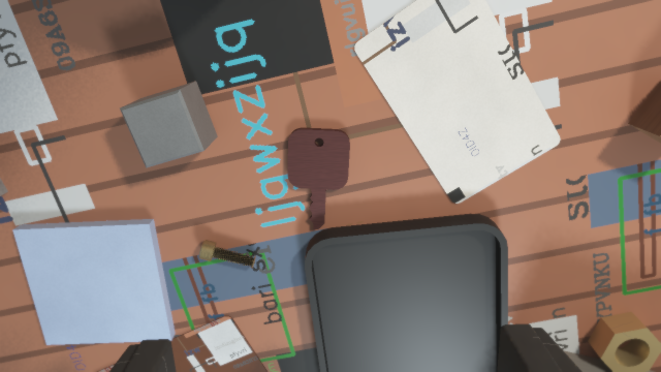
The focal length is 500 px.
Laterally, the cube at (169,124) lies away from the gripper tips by 0.063 meters to the left.
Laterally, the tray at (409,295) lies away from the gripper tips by 0.039 meters to the right.
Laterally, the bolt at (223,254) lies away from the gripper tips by 0.050 meters to the left.
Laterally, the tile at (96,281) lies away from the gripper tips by 0.113 meters to the left.
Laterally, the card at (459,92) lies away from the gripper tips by 0.055 meters to the right.
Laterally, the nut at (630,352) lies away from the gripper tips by 0.150 meters to the right.
